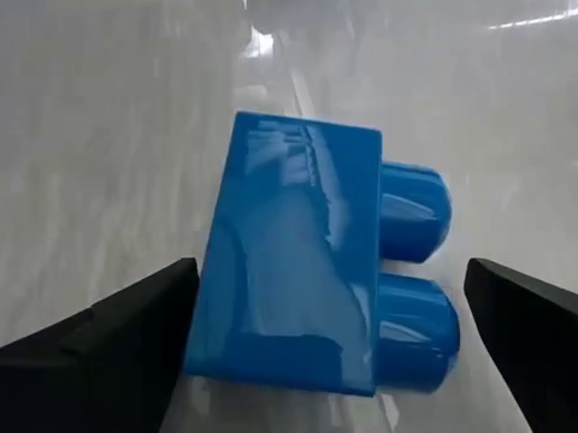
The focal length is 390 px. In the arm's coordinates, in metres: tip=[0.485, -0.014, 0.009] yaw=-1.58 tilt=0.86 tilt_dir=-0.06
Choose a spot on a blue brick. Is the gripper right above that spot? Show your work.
Blue brick: pixel (302, 300)
Spot straight below the gripper: (332, 283)
Offset right in the image ~ -0.010 m
Offset up in the image ~ -0.013 m
Image right, in the arm's axes = (cos(yaw), sin(yaw)) = (cos(-1.58), sin(-1.58)) = (-0.009, -1.000)
Image up, in the arm's axes = (-sin(yaw), cos(yaw)) = (1.000, -0.009)
Move = offset right * image right + offset up * image up = -0.010 * (-0.009, -1.000) + (-0.013) * (1.000, -0.009) = (-0.013, 0.010) m
Target = tip + move = (0.485, -0.014) + (-0.013, 0.010) = (0.472, -0.004) m
Distance to move = sqrt((-0.013)**2 + 0.010**2) = 0.016 m
Lined up (within 0.02 m)? 0.016 < 0.02, so yes
